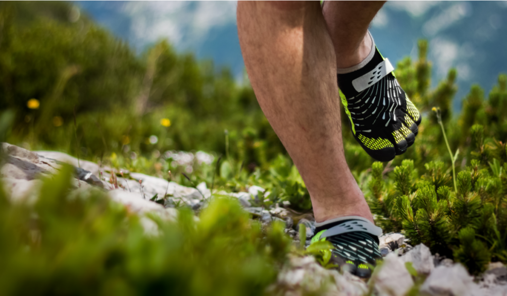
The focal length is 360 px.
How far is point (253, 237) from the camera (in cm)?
46.1
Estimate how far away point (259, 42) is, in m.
0.569
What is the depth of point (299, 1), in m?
0.544
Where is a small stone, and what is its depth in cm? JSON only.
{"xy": [420, 259], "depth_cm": 54.4}
